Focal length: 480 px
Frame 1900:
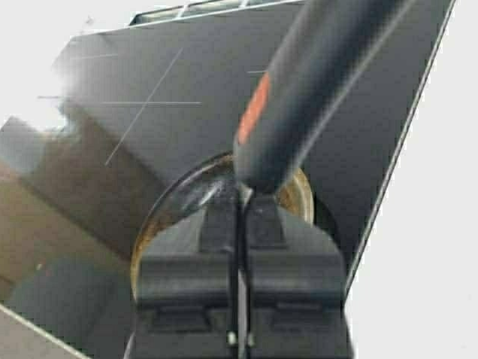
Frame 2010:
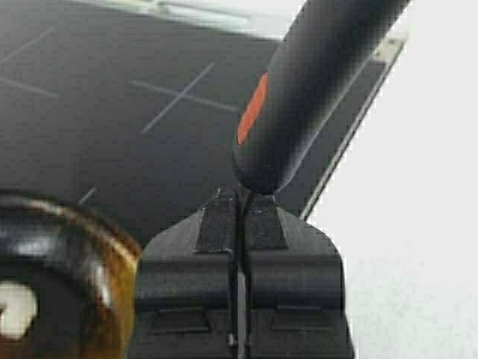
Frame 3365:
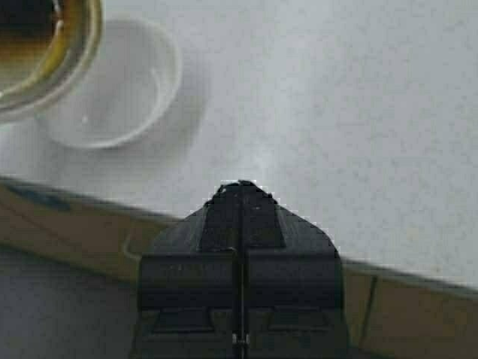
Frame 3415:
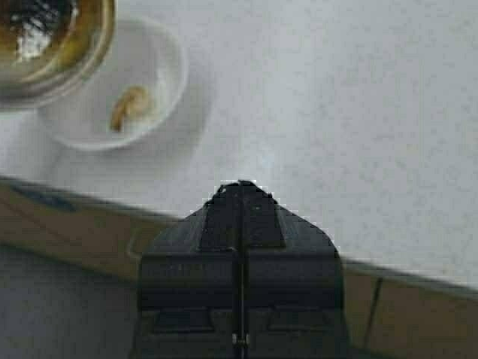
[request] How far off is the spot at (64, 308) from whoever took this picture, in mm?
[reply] around 1322 millimetres
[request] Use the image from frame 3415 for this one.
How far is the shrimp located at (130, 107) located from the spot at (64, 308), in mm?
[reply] around 1029 millimetres
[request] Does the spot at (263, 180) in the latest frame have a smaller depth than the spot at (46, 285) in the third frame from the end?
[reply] nope
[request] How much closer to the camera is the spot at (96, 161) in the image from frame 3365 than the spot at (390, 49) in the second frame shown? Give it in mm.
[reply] 78 millimetres
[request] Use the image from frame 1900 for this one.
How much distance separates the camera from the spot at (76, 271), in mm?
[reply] around 572 millimetres
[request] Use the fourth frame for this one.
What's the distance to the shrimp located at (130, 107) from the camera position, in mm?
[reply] around 454 millimetres
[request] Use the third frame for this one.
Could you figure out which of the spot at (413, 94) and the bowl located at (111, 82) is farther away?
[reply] the bowl located at (111, 82)
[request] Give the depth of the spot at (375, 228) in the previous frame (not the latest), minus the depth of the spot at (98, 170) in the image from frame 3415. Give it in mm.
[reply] -79 millimetres
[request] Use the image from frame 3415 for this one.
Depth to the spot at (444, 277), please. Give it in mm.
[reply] around 346 millimetres
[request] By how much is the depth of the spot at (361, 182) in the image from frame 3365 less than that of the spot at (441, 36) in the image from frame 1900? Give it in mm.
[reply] 112 millimetres
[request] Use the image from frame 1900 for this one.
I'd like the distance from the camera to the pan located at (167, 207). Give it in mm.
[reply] around 523 millimetres
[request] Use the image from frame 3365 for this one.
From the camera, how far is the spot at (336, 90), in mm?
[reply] around 426 millimetres
